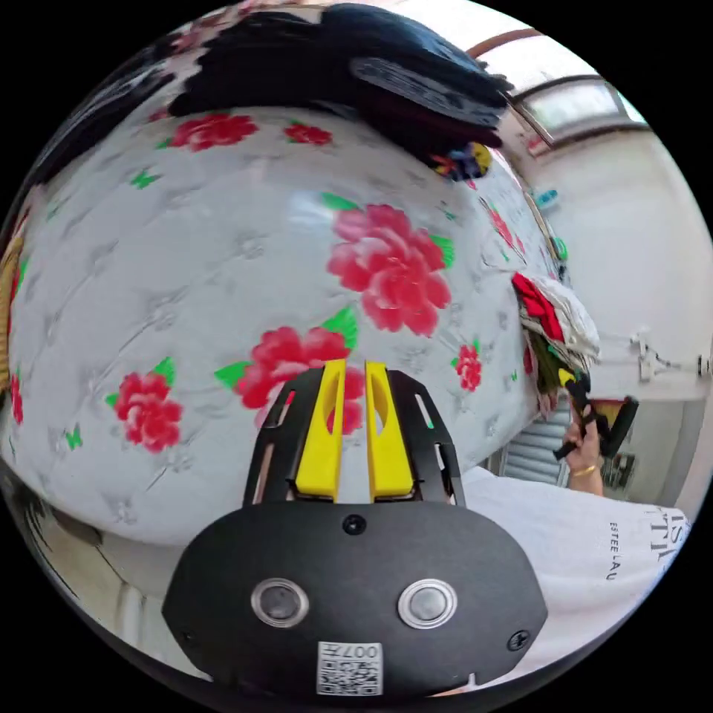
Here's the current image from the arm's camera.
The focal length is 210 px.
Q: How far back from the lens is the spot at (x=524, y=266)? Tell me briefly.
A: 59.3 cm or so.
Q: Is the spot at (x=480, y=411) or is the spot at (x=405, y=535) the farther one from the camera? Answer in a sentence.
A: My answer is the spot at (x=480, y=411).
Q: which is deeper the spot at (x=534, y=262) or the spot at (x=276, y=189)
Answer in a sentence.
A: The spot at (x=534, y=262) is deeper.
Q: For this image, determine the depth of the spot at (x=318, y=471). Answer in a sentence.
A: The spot at (x=318, y=471) sits about 6.5 cm away.
Q: Would the spot at (x=279, y=356) be more than 30 cm from the camera in this shot? Yes or no?
A: No
Q: So how far is the spot at (x=279, y=356) from the spot at (x=276, y=189)? Tell me briefly.
A: Approximately 22.0 cm.
